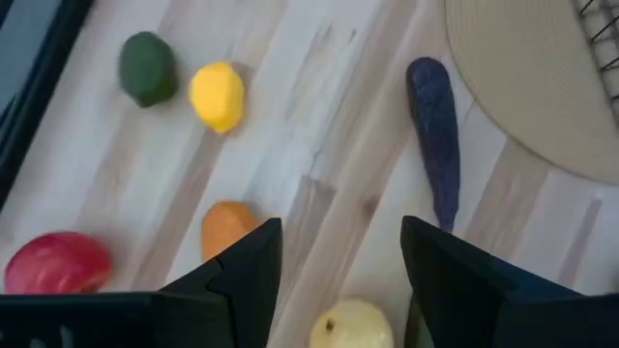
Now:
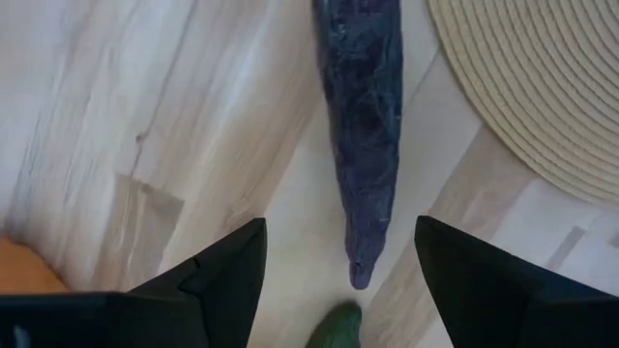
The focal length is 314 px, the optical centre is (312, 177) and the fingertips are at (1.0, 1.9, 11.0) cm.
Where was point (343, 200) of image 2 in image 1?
[430, 179]
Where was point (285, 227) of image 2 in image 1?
[396, 204]
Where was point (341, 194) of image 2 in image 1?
[428, 178]
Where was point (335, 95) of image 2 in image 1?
[420, 119]
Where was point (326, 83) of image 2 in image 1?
[415, 115]
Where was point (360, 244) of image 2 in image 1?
[444, 204]
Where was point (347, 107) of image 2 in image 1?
[428, 125]
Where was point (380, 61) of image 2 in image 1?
[442, 103]
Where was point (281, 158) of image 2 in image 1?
[392, 160]
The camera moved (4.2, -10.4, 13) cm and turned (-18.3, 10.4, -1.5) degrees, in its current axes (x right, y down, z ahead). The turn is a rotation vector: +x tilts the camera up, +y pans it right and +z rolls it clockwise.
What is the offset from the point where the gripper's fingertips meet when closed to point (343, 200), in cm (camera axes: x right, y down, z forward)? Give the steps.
Match in image 1: (430, 179)
Lens distortion: small
Corrected for the turn = (430, 179) rotated by (18.3, -10.4, 1.5) degrees = (373, 80)
Parallax in y = 80 - 200 = -120 px
Pixels from centre = 80 - 177 = -97 px
Depth = (focal length * move down - pixels from centre * move ahead) / parallax = (314 * (-10.4) - (-97) * 13) / (-120) = (-3265.6 - (-1261)) / (-120) = -2004.6 / (-120) = 16.7 cm
Right of the camera = (x - centre x) * depth / focal length = (343 - 312) * 16.7 / 314 = 1.6 cm
Down from the camera = (y - centre y) * depth / focal length = (200 - 177) * 16.7 / 314 = 1.2 cm
From the fingertips = (right, down, depth) - fingertips = (1.6, 1.2, 16.7) - (1.0, 1.9, 11.0) = (0.6, -0.7, 5.7) cm
Between the fingers? no
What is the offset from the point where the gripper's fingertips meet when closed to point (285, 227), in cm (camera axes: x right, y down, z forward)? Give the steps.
Match in image 1: (396, 204)
Lens distortion: small
Corrected for the turn = (396, 204) rotated by (18.3, -10.4, 1.5) degrees = (338, 104)
Parallax in y = 104 - 227 = -123 px
Pixels from centre = 104 - 177 = -73 px
Depth = (focal length * move down - pixels from centre * move ahead) / parallax = (314 * (-10.4) - (-73) * 13) / (-123) = (-3265.6 - (-949)) / (-123) = -2316.6 / (-123) = 18.8 cm
Right of the camera = (x - centre x) * depth / focal length = (285 - 312) * 18.8 / 314 = -1.6 cm
Down from the camera = (y - centre y) * depth / focal length = (227 - 177) * 18.8 / 314 = 3.0 cm
From the fingertips = (right, down, depth) - fingertips = (-1.6, 3.0, 18.8) - (1.0, 1.9, 11.0) = (-2.6, 1.1, 7.8) cm
Between the fingers? no
